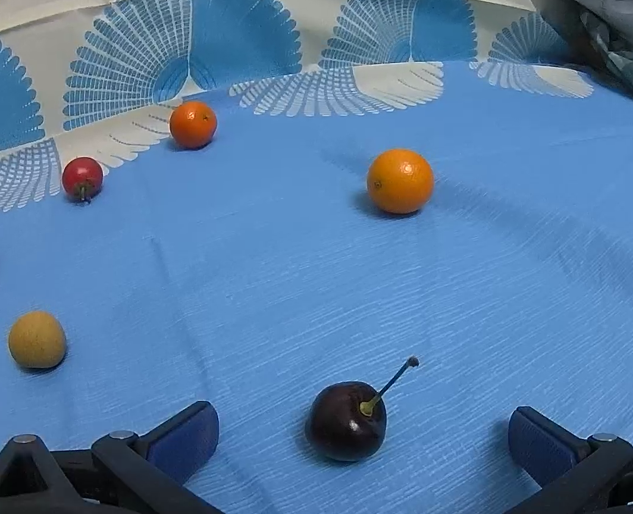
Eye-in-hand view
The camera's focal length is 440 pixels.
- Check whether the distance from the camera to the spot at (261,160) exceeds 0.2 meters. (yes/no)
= yes
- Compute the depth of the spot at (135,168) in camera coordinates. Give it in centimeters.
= 31.3
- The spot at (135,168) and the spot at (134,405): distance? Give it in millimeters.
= 217
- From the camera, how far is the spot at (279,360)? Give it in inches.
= 6.4
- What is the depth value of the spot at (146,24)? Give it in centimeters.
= 40.0
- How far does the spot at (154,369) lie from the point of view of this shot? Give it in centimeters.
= 16.1
